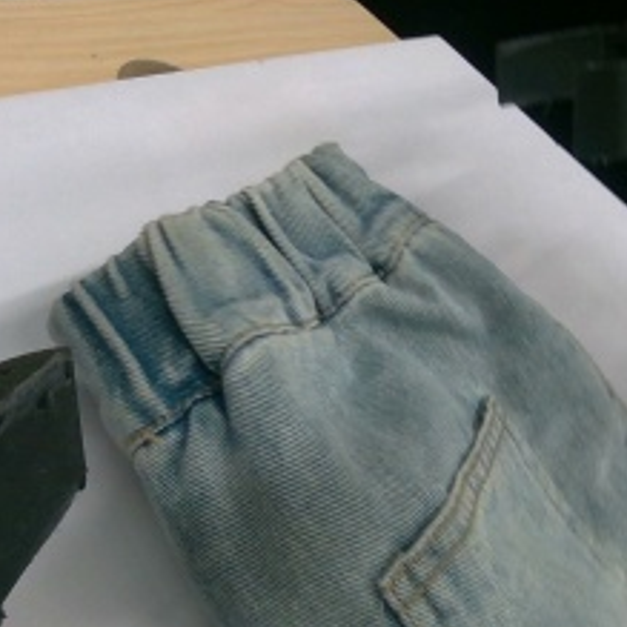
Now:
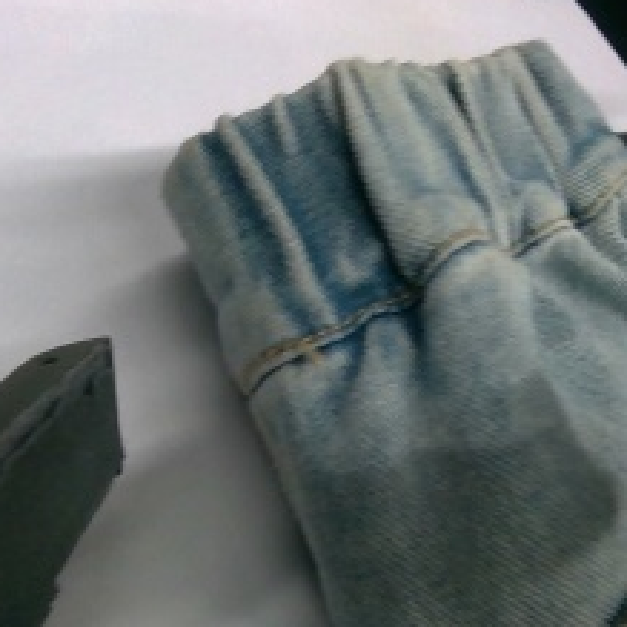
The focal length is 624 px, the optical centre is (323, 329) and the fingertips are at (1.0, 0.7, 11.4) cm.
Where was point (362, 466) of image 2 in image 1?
[195, 507]
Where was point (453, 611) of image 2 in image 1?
[271, 591]
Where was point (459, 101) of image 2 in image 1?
[256, 217]
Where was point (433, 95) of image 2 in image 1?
[233, 221]
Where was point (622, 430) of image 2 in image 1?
[403, 442]
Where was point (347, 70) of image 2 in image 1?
[156, 228]
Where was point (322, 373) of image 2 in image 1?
[163, 449]
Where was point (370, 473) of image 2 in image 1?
[201, 511]
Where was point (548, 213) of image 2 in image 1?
[349, 277]
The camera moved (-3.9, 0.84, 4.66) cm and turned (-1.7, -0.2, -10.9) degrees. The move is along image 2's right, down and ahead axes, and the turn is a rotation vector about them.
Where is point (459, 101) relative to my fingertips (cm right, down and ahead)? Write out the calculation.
In image 1: (256, 217)
Lens distortion: small
With the camera's turn undone = (256, 217) rotated by (1.7, 0.2, 10.9) degrees = (282, 187)
Shift in x = 282 - 459 = -177 px
Pixels from centre = 282 - 323 = -41 px
Depth = (focal length * move right - pixels from centre * move ahead) / shift = (624 * (-3.9) - (-41) * 4.66) / (-177) = (-2433.6 - (-191.06)) / (-177) = -2242.54 / (-177) = 12.7 cm
Right of the camera = (x - centre x) * depth / focal length = (459 - 323) * 12.7 / 624 = 2.8 cm
Down from the camera = (y - centre y) * depth / focal length = (101 - 329) * 12.7 / 624 = -4.6 cm
From the fingertips = (right, down, depth) - fingertips = (2.8, -4.6, 12.7) - (1.0, 0.7, 11.4) = (1.8, -5.3, 1.3) cm
Would the fingertips close on that exact spot? no
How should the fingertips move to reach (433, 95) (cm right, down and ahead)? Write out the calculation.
In image 1: (233, 221)
Lens distortion: small
With the camera's turn undone = (233, 221) rotated by (1.7, 0.2, 10.9) degrees = (259, 187)
Shift in x = 259 - 433 = -174 px
Pixels from centre = 259 - 323 = -64 px
Depth = (focal length * move right - pixels from centre * move ahead) / shift = (624 * (-3.9) - (-64) * 4.66) / (-174) = (-2433.6 - (-298.24)) / (-174) = -2135.36 / (-174) = 12.3 cm
Right of the camera = (x - centre x) * depth / focal length = (433 - 323) * 12.3 / 624 = 2.2 cm
Down from the camera = (y - centre y) * depth / focal length = (95 - 329) * 12.3 / 624 = -4.6 cm
From the fingertips = (right, down, depth) - fingertips = (2.2, -4.6, 12.3) - (1.0, 0.7, 11.4) = (1.2, -5.3, 0.9) cm
Would the fingertips close on that exact spot? no
